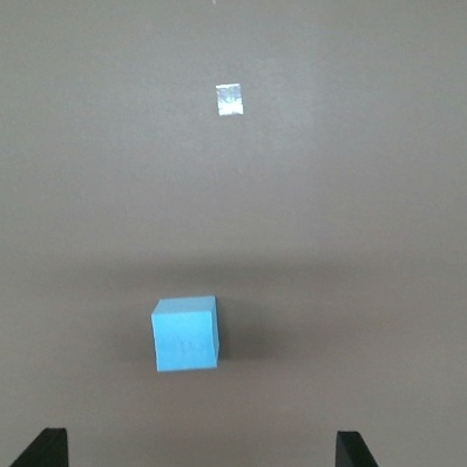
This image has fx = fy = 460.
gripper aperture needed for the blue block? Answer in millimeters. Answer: Around 63 millimetres
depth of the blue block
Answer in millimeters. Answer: Around 450 millimetres
